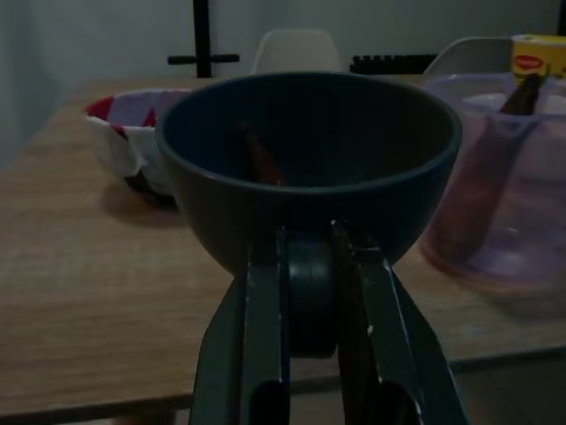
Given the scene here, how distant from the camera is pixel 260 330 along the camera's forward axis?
0.246 ft

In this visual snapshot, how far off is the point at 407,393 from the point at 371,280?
0.019 metres

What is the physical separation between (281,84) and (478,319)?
15.7 centimetres

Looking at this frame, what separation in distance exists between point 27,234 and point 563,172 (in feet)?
1.035

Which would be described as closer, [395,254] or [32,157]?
[395,254]

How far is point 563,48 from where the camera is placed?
1.496ft

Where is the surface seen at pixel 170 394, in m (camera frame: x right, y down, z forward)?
(-0.047, 0.075, 0.201)

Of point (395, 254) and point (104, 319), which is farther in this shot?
point (104, 319)

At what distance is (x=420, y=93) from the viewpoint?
0.528 ft

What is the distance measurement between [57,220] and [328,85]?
0.234m

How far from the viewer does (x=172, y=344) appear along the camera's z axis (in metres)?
0.226

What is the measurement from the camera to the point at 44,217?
0.335 m

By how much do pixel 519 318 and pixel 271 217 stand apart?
19.1 cm

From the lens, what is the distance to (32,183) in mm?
388

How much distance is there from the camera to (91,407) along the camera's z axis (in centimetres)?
19.4

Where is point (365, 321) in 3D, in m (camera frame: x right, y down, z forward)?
(0.012, 0.017, 0.074)

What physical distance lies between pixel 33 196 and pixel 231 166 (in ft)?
0.831

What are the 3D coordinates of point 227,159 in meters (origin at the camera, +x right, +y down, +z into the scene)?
(-0.021, -0.020, 0.178)

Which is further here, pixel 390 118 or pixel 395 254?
pixel 390 118

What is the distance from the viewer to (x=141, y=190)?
33.0 cm

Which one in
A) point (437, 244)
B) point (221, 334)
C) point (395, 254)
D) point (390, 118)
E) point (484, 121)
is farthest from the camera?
point (437, 244)

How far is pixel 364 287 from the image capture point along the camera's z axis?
78 millimetres

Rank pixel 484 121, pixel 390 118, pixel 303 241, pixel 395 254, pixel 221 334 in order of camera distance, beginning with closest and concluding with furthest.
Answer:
pixel 221 334
pixel 303 241
pixel 395 254
pixel 390 118
pixel 484 121
